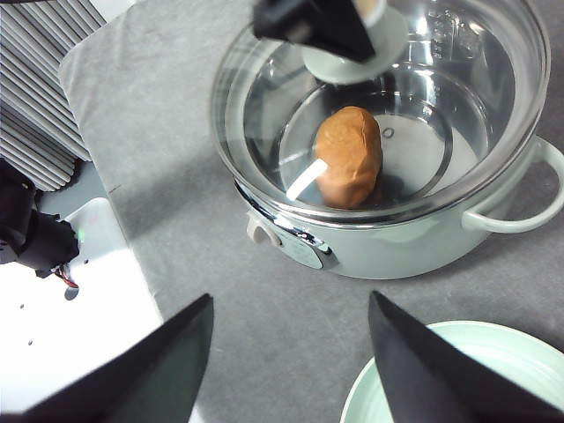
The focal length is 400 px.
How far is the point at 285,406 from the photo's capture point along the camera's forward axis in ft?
1.15

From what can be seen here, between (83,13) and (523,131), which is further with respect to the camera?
(83,13)

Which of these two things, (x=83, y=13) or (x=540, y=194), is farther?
(x=83, y=13)

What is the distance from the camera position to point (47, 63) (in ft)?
4.27

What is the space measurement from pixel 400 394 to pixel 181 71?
56.8 cm

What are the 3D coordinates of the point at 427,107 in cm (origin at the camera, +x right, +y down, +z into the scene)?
(13.4, -10.0, 38.9)

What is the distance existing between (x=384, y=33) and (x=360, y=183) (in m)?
0.11

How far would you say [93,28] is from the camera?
4.274 ft

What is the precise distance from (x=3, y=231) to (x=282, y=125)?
294 millimetres

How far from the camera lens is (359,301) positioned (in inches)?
14.59

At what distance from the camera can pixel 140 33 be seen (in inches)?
25.36

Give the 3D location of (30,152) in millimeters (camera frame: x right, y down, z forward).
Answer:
(-919, -204, 1420)

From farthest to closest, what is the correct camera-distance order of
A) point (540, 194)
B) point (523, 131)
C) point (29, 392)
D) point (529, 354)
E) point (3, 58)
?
point (3, 58), point (29, 392), point (540, 194), point (529, 354), point (523, 131)

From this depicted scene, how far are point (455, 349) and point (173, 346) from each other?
64 mm

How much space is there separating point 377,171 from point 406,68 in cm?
11.2

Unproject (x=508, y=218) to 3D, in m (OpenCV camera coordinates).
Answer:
(0.199, 0.008, 0.364)

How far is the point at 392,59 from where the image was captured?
262 mm

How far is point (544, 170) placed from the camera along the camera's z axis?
0.37m

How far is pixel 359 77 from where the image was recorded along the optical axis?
263 mm

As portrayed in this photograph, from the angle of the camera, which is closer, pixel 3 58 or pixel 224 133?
pixel 224 133

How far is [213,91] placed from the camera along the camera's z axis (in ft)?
1.12

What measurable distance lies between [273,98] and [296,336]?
0.750ft

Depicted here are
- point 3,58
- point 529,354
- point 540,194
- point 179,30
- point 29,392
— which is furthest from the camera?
point 3,58
